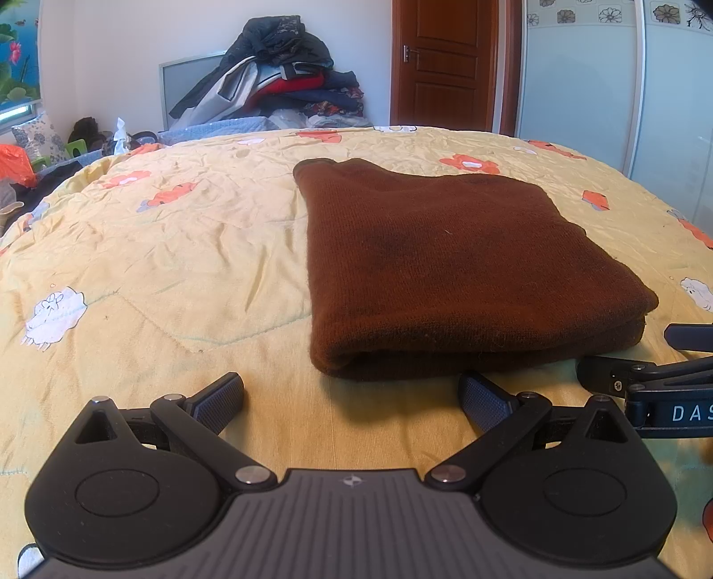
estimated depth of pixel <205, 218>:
28.3 centimeters.
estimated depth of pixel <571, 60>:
79.9 centimeters.
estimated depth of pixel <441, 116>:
221.5 centimeters.
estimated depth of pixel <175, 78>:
177.7 centimeters.
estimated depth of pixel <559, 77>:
90.7 centimeters.
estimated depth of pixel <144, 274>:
20.9 centimeters.
